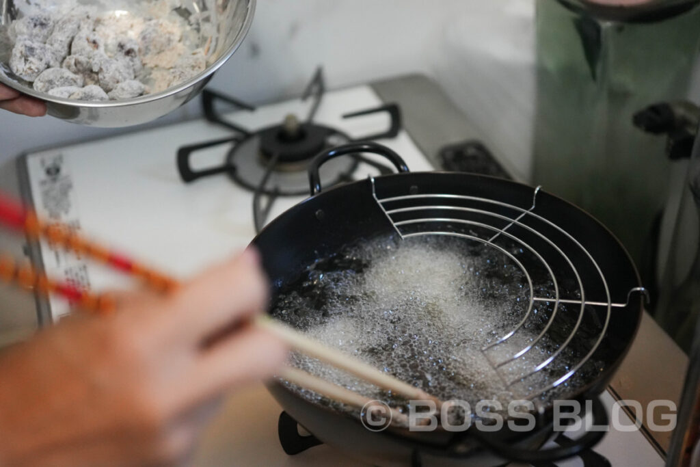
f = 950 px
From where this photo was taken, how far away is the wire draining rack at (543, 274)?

~0.785 m.

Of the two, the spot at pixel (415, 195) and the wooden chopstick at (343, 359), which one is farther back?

The spot at pixel (415, 195).

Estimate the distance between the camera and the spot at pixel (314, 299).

~0.771 m.

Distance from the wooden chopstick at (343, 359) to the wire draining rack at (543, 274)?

~0.253 m.

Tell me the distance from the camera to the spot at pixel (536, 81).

~1.069 m.

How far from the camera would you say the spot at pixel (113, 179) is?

~1.015 m.

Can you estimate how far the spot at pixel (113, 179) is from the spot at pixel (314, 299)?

~0.348 m.

